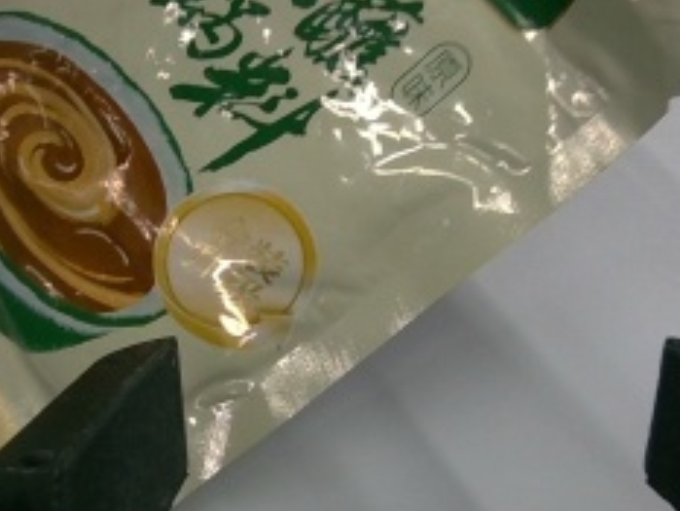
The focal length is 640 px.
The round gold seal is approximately 3.1cm in width.
